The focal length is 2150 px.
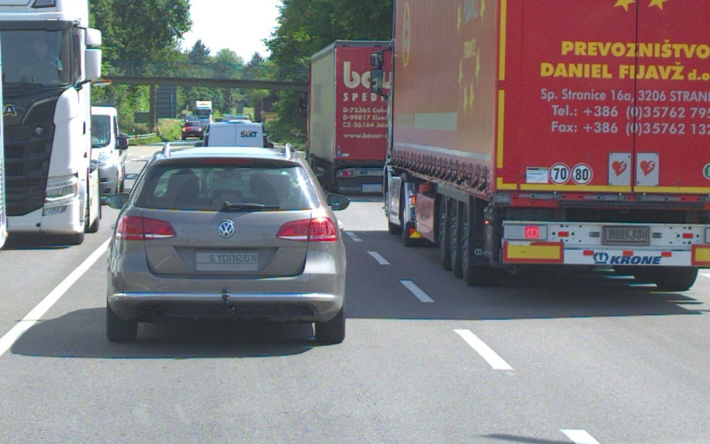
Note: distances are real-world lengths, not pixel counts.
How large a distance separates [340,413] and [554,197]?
7.18 meters

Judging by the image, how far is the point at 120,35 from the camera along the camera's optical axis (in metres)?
29.0

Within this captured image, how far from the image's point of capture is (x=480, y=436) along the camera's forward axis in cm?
1160

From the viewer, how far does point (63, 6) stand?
2853 centimetres

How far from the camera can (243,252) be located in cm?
1672

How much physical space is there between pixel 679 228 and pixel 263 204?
799 cm

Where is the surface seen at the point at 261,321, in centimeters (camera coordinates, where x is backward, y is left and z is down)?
(-1468, 64, 67)

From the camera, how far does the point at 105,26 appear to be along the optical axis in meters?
30.8

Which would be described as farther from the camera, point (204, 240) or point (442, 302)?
point (442, 302)

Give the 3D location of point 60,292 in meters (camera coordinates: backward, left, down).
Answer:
(-21.82, 2.99, 0.71)

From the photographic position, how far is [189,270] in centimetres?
1467

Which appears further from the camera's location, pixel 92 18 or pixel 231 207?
pixel 92 18

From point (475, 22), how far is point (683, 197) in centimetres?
496

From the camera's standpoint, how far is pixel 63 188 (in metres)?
28.4

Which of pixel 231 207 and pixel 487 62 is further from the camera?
pixel 487 62

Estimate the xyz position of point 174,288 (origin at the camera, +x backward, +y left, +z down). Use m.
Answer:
(-14.65, 1.23, 0.45)

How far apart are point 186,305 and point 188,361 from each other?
73 centimetres

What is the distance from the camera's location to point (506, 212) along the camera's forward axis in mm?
21787

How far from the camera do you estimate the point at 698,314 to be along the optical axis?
2033 cm

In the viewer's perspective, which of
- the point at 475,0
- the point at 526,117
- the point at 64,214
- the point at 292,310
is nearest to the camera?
the point at 292,310

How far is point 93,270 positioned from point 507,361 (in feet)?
34.0

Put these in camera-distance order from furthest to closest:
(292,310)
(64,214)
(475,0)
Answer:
(64,214), (475,0), (292,310)

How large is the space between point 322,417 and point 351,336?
3.14 metres
